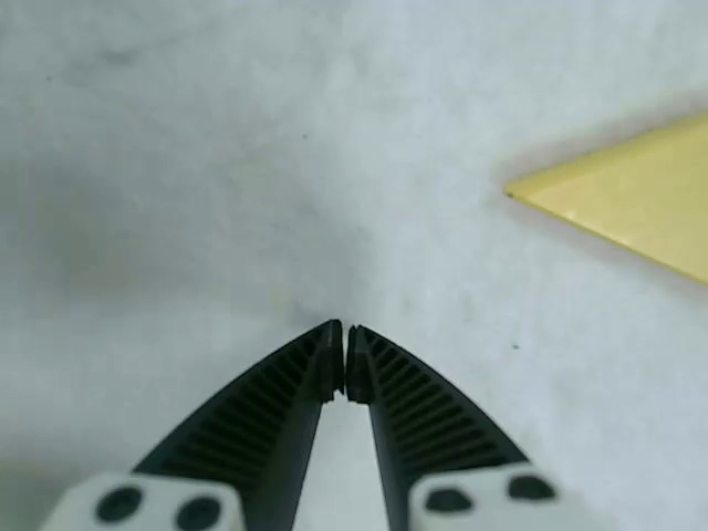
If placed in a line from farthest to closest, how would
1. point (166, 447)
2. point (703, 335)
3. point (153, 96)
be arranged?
point (703, 335), point (153, 96), point (166, 447)

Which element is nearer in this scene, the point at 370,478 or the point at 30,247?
the point at 30,247

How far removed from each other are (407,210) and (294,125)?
0.032 meters

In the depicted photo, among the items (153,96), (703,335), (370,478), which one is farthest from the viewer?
(370,478)

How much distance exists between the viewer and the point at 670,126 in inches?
4.24

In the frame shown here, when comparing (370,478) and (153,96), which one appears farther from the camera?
(370,478)

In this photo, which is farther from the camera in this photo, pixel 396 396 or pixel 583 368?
pixel 583 368

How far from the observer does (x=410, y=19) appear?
100 millimetres

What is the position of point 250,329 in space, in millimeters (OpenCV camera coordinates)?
(-25, 18, 130)

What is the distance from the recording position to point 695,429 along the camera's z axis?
0.143 m

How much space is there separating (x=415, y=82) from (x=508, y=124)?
0.022 m

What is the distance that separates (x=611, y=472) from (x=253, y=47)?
15.2 centimetres

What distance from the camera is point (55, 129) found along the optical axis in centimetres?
11.1

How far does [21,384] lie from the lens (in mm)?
138

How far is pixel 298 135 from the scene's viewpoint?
11.0 cm

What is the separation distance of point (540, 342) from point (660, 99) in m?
0.063

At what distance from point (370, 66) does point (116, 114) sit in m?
0.055

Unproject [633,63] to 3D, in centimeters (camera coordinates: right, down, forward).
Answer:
(5.8, -4.0, 10.3)

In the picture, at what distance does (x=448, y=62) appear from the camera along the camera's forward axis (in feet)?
0.338

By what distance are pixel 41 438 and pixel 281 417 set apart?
0.311 feet

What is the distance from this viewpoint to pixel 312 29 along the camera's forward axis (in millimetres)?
101

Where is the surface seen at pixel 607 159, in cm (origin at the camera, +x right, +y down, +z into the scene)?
(5.5, -2.1, 10.8)

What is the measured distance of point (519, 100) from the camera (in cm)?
10.6
